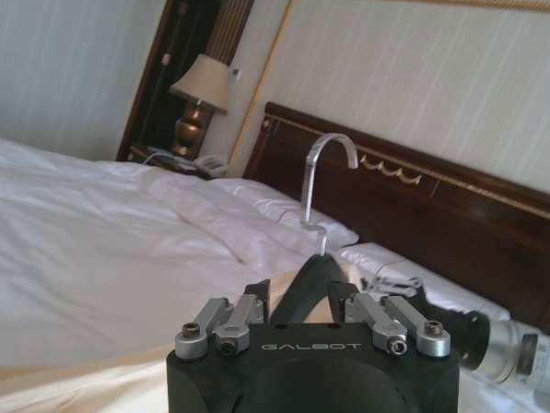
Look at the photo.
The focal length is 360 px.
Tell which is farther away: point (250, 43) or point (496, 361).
Point (250, 43).
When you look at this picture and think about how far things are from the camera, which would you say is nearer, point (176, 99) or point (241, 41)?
Point (241, 41).
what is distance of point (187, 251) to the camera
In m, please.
1.0 m.
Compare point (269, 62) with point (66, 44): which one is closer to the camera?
Point (269, 62).
